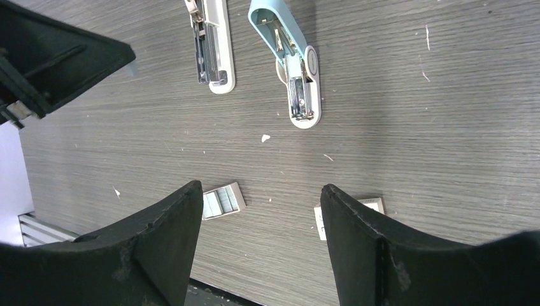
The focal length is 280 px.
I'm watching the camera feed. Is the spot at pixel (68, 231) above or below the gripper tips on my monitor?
below
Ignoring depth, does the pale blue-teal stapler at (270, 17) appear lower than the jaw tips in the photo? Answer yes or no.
no
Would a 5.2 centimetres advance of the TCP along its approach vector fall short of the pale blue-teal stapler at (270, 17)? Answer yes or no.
yes
